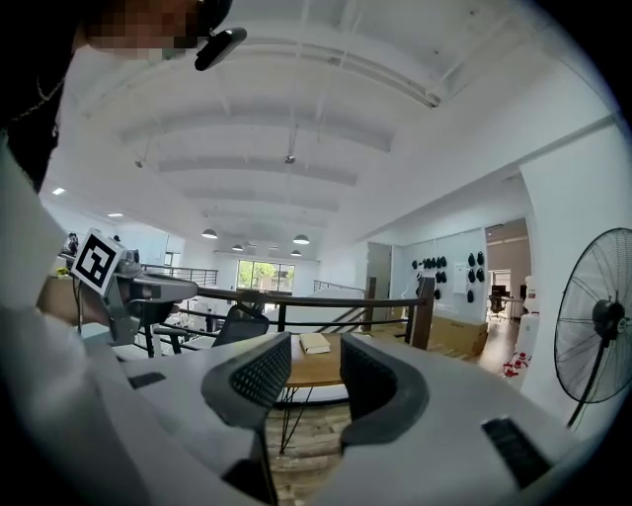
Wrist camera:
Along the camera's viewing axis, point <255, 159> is 9.4 feet out.
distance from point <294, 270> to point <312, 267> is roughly 2.5 feet
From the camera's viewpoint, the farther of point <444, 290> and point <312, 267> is point <312, 267>.
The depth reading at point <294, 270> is 19.4 feet.
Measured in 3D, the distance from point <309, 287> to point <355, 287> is 8.5 feet.
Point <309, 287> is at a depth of 19.7 feet.
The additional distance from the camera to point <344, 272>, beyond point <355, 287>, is 2.2 feet.
